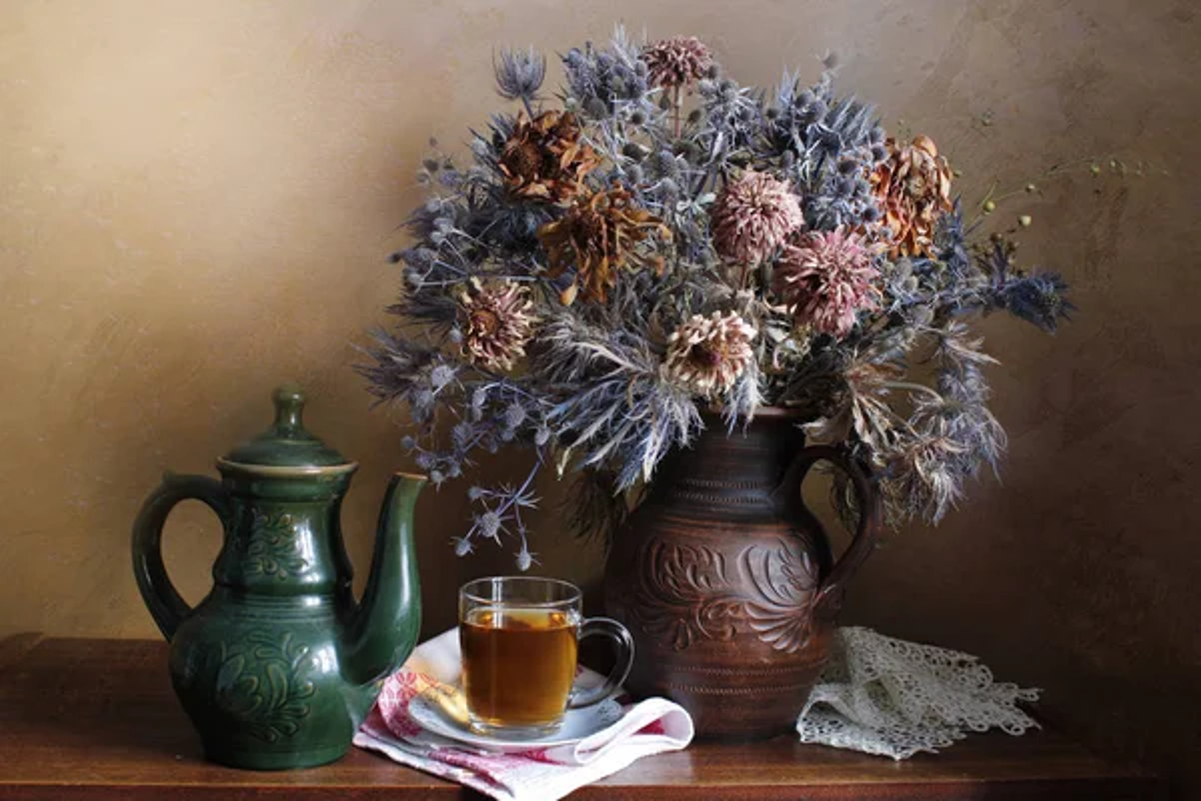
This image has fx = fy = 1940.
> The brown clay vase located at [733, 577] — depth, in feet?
4.1 ft.
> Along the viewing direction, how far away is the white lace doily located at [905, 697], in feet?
4.4 ft.
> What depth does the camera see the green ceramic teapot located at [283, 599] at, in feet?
4.0 ft.
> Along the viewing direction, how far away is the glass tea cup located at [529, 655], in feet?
4.1 ft.
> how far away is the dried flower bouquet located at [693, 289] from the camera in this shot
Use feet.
4.1 ft.
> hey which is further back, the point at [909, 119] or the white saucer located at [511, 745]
The point at [909, 119].
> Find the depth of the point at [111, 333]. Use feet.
4.9 ft.
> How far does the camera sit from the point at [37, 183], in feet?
4.8 ft.
